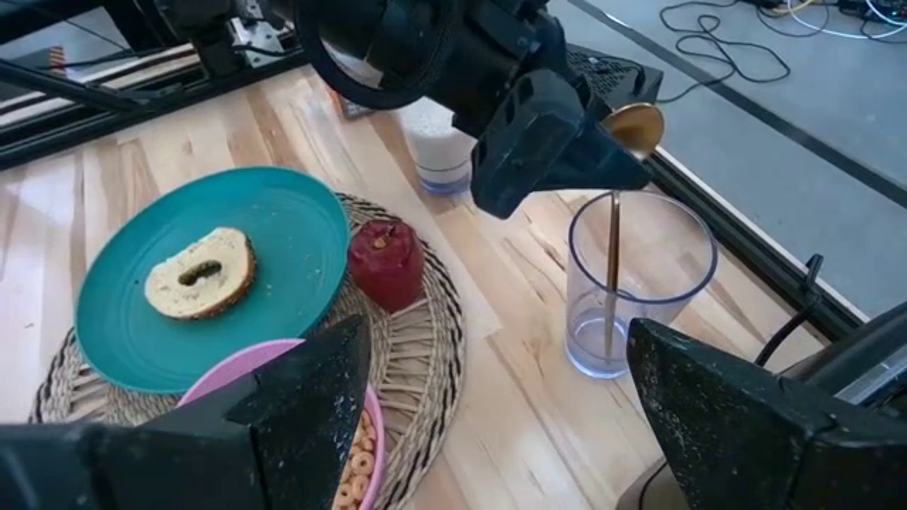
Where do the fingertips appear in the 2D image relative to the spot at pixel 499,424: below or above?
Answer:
Above.
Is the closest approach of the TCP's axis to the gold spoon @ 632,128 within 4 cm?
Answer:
No.
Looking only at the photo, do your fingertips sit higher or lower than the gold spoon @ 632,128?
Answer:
Lower.
